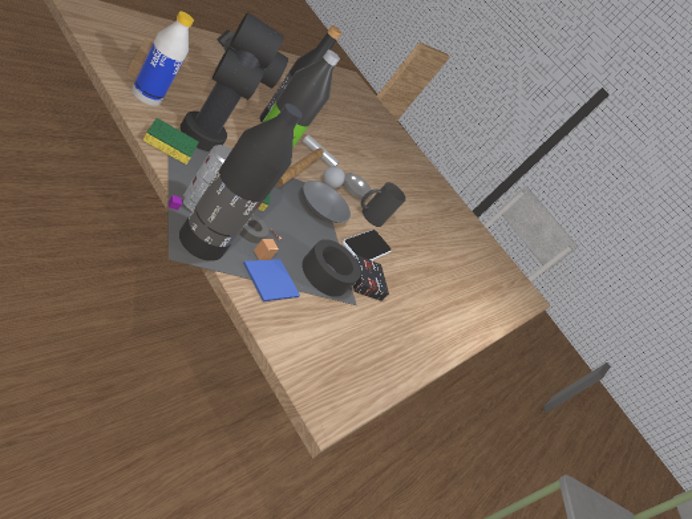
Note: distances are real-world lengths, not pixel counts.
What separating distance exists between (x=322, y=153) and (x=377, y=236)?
27.9 cm

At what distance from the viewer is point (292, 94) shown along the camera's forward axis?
109.3 centimetres

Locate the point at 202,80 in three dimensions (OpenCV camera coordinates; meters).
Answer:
(-0.361, -0.451, 1.329)

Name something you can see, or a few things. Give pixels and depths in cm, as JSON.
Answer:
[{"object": "hammer", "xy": [308, 159], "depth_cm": 133.8}, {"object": "sponge", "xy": [170, 141], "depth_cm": 104.5}, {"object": "box", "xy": [371, 279], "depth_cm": 115.4}, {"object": "bottle", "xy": [241, 186], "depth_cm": 83.0}]

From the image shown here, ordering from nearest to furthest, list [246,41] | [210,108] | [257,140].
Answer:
[257,140], [246,41], [210,108]

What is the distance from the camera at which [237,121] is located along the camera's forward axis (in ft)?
4.269

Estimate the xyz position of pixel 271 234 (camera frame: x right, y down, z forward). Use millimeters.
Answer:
(-153, -52, 1093)

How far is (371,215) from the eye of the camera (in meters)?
1.363

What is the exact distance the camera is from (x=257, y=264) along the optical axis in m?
0.997

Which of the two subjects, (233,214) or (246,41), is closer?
(233,214)

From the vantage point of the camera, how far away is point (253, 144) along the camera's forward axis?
797 millimetres

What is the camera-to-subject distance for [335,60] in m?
1.065

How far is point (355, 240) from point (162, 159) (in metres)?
0.464

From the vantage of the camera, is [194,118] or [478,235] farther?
[478,235]

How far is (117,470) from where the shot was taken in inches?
60.29

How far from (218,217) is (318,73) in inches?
15.77

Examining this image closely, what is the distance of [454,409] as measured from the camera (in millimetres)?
2630

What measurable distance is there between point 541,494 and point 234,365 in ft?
4.160
